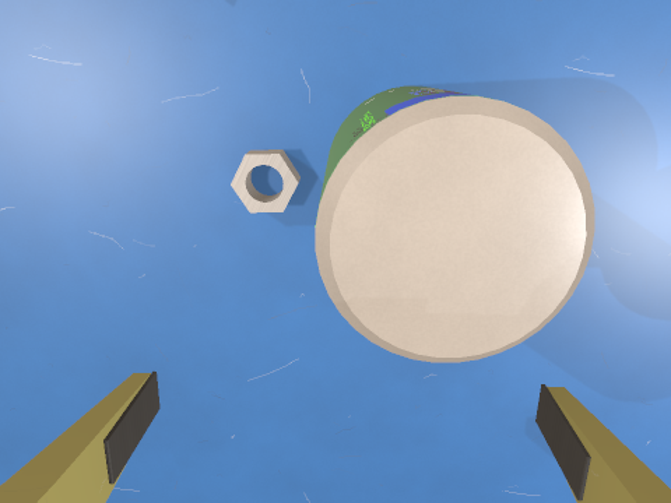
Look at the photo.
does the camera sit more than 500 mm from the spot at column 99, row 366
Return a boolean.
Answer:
False
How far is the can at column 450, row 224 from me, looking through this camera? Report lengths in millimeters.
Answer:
Approximately 132 mm.
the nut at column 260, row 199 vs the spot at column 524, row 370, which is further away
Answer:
The spot at column 524, row 370.
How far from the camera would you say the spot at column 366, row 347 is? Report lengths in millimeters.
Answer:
Approximately 268 mm.
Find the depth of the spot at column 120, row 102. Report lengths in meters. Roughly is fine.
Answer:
Approximately 0.23 m.
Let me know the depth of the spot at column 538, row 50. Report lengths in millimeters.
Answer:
Approximately 220 mm.
